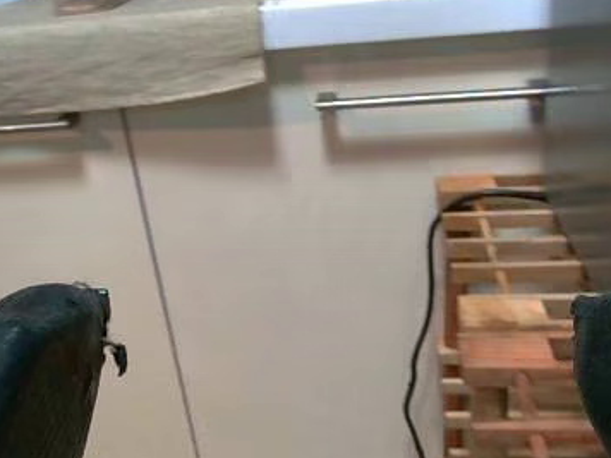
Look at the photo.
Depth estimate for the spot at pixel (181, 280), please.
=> 73.6 cm.
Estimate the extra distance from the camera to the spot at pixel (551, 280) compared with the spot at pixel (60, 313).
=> 40.9 cm.
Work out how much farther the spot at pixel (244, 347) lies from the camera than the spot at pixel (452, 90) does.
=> 15.5 cm.
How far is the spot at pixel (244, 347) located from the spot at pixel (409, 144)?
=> 29.4 cm.
